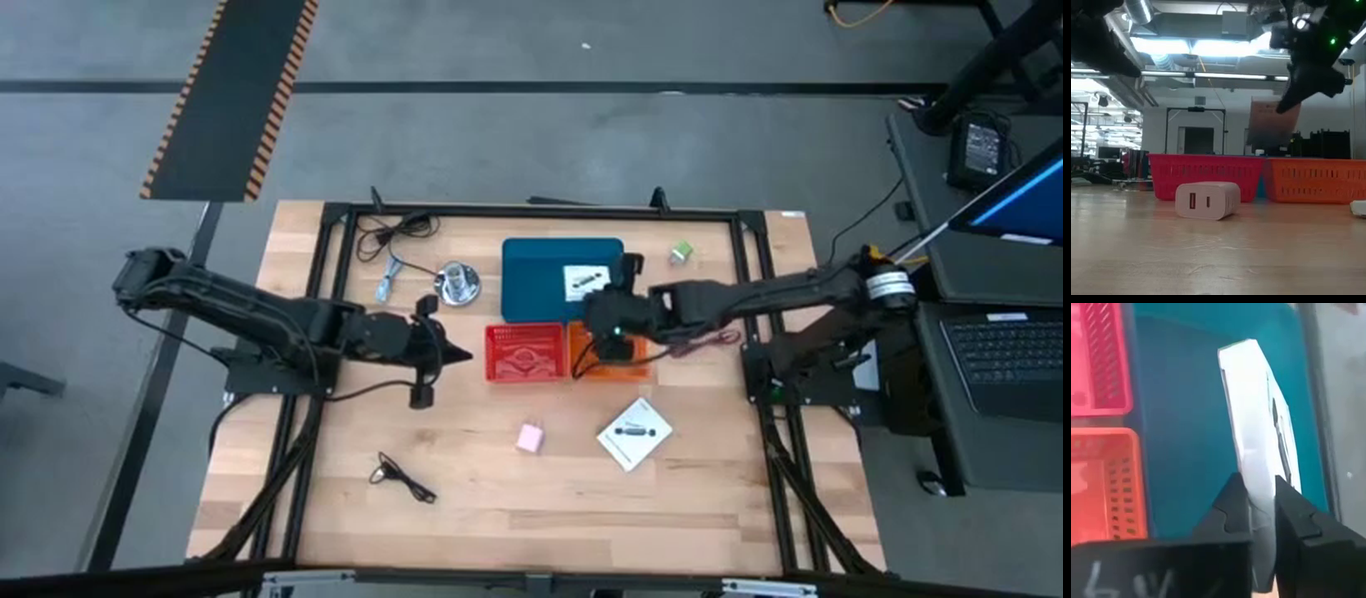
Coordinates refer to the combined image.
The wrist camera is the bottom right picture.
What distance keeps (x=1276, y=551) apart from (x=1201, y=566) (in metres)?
0.05

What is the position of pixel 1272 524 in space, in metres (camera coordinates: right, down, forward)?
(0.016, 0.022, 0.080)

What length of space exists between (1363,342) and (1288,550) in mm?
2614

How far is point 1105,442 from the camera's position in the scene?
0.18 m

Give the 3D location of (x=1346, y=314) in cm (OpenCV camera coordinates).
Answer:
(105.3, -111.3, 211.4)

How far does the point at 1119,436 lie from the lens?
0.18 m

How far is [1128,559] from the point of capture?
1.37 inches

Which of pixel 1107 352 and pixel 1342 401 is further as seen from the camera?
pixel 1342 401

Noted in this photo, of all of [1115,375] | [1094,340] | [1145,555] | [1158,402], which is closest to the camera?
[1145,555]

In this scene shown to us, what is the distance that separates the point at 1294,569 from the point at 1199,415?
224mm

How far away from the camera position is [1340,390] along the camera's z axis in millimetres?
1897

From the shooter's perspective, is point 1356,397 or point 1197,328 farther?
point 1356,397

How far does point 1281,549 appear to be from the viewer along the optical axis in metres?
0.07

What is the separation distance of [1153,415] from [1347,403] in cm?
198.2

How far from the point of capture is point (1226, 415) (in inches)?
11.60

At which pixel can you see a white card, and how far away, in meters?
(1258, 475), 0.083 meters

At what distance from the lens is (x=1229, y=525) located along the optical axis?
0.216ft

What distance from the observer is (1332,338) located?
193.6 cm
